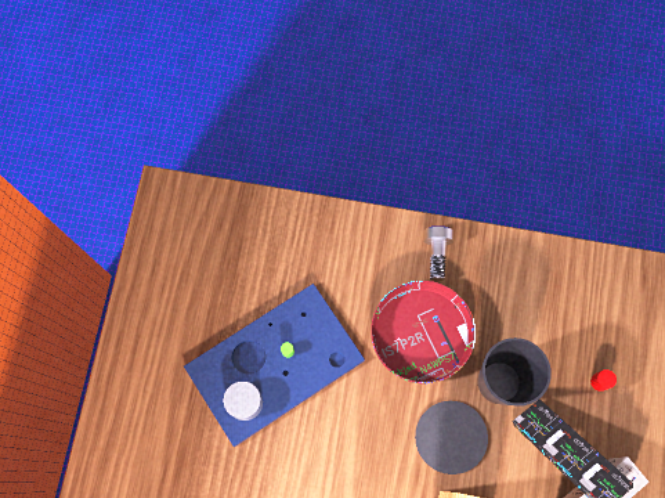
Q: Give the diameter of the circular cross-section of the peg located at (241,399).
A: 1.7 inches.
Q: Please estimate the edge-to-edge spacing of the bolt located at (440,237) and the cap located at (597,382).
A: 8.7 inches.
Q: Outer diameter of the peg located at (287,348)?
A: 0.6 inches.
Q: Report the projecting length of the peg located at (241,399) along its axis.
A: 1.3 inches.
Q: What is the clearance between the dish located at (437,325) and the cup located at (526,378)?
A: 0.7 inches.
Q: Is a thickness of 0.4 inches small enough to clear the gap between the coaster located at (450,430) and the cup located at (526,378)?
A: Yes.
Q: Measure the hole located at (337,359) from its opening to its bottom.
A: 0.3 inches.
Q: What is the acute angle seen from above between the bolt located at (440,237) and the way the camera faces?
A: 5 degrees.
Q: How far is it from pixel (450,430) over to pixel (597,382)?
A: 7.5 inches.
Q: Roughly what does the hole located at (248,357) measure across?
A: 1.7 inches.
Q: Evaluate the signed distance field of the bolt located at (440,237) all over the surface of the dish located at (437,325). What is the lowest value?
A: 0.3 inches.
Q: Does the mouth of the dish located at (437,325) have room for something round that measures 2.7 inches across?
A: Yes.
